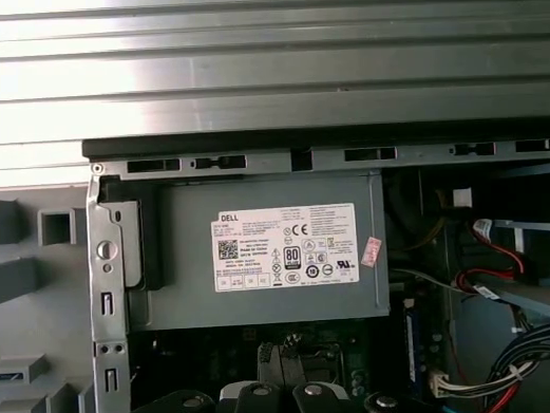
- power supply (x, y): (276, 258)
- d_depth(pixel (84, 355), pixel (169, 237)): 144 millimeters.
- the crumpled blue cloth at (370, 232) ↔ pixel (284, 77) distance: Not found.
- the slatted metal table at (234, 45) depth value: 381 millimeters.
- pixel (125, 304) / pixel (305, 284) distance: 94 millimeters.
